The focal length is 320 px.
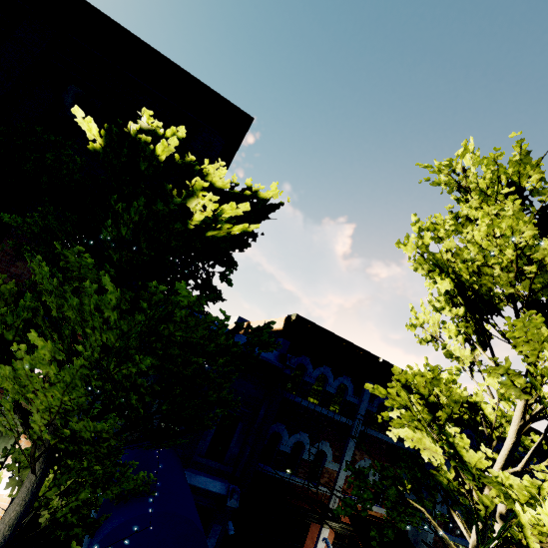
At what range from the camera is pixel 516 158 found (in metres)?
8.90

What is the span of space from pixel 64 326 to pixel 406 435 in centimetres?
907

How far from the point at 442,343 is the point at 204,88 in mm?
12358

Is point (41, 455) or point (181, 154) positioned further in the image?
point (181, 154)

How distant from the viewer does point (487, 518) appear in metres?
6.87

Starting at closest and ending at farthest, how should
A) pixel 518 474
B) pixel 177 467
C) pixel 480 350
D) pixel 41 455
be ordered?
pixel 41 455
pixel 177 467
pixel 518 474
pixel 480 350

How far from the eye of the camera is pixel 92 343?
4.34 m

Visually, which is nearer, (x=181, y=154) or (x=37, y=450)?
(x=37, y=450)

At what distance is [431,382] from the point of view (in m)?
8.46

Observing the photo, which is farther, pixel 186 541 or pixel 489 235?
pixel 489 235

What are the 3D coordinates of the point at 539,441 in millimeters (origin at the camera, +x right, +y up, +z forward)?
(5826, -3701, 6939)

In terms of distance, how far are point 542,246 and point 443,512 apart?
434 inches

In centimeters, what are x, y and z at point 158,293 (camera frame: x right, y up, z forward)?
(-156, -28, 425)

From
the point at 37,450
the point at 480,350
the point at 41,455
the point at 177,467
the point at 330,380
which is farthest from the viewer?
the point at 330,380

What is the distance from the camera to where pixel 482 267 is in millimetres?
9379

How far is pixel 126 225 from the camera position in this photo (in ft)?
15.8

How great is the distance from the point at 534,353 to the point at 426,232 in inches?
171

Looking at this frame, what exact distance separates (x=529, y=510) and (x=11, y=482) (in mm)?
9351

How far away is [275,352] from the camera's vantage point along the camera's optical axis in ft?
33.1

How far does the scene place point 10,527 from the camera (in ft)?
14.2

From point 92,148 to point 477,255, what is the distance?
988cm

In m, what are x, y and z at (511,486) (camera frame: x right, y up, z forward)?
(4.86, -4.37, 6.41)

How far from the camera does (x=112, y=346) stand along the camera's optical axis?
13.6 feet
